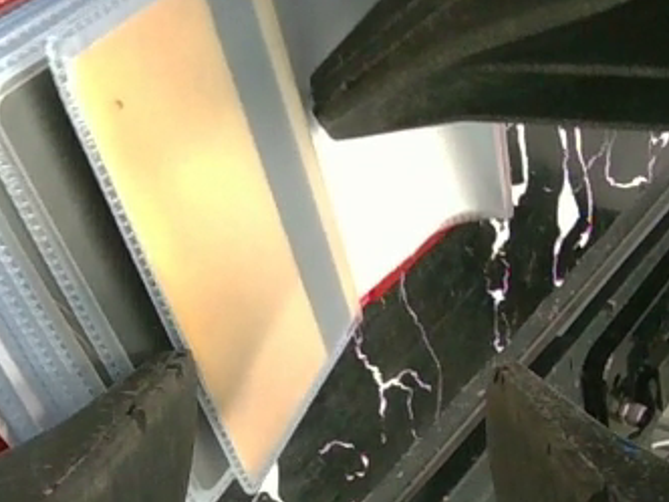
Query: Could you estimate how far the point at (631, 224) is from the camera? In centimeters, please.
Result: 34cm
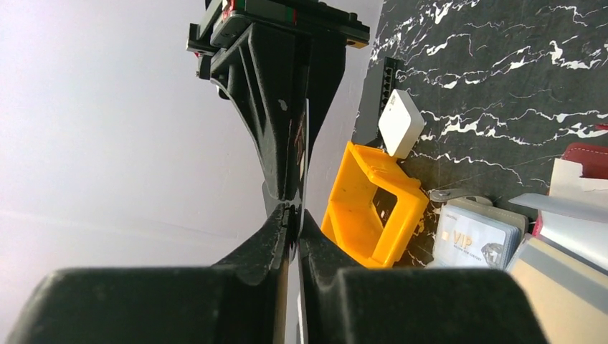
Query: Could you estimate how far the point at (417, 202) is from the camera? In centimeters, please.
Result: 36cm
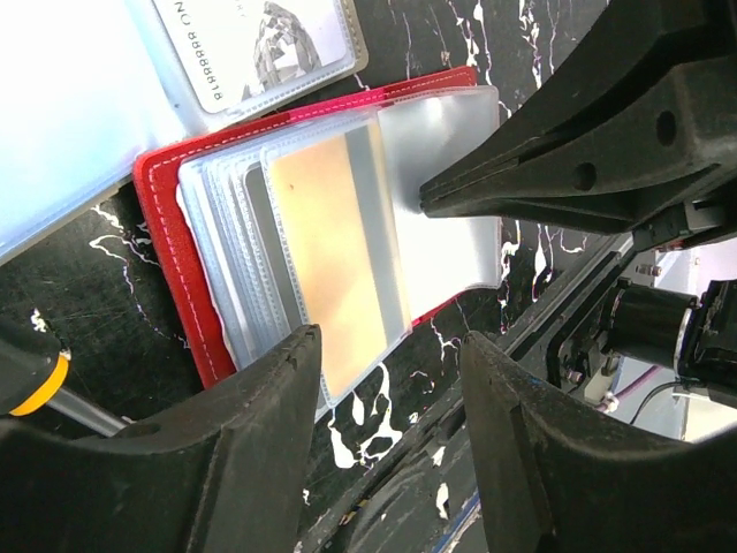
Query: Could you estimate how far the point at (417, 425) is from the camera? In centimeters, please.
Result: 26cm
